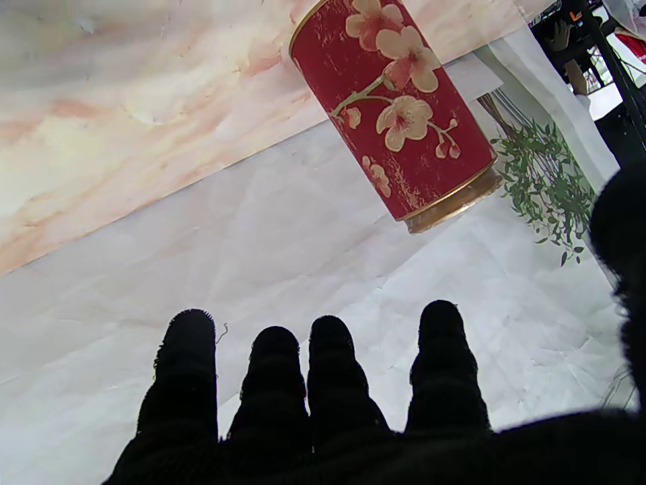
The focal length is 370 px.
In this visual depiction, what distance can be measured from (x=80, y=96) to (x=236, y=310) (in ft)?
1.004

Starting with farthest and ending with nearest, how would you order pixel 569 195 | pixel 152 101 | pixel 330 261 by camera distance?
pixel 569 195, pixel 330 261, pixel 152 101

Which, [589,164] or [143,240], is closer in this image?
[143,240]

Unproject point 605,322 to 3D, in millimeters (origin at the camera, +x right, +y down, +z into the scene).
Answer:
(547, 155, 706)

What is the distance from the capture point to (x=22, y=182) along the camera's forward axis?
0.226 meters

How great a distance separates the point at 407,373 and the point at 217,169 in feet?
1.228

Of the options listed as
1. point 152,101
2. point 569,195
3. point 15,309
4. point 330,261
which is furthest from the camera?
point 569,195

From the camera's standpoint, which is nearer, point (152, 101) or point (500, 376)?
point (152, 101)

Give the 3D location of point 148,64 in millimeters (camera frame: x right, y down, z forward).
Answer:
(-98, -100, 204)

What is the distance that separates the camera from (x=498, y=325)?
612mm

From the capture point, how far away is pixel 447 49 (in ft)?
2.075

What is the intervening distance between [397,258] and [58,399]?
1.489 feet

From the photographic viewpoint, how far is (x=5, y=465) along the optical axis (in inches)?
12.77

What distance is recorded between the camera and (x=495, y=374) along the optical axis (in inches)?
22.92

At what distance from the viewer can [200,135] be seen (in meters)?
0.329

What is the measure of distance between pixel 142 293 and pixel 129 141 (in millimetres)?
221

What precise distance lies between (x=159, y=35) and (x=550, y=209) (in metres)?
0.776

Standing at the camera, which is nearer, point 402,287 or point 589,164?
point 402,287

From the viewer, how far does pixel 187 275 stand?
44.2cm

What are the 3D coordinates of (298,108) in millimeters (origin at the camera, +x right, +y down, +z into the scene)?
(-28, -157, 428)

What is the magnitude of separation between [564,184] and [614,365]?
368 mm

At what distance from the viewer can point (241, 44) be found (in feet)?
0.795

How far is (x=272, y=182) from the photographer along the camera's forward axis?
0.539 m
